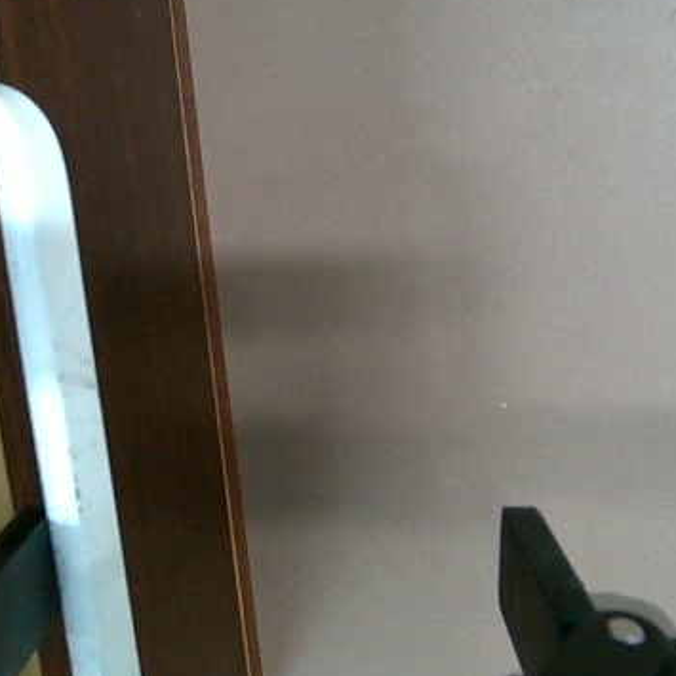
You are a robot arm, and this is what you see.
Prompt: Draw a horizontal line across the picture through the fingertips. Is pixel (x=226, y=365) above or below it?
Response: above

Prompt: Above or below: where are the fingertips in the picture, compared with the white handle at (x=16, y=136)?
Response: below

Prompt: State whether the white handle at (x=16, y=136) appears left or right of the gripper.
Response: left

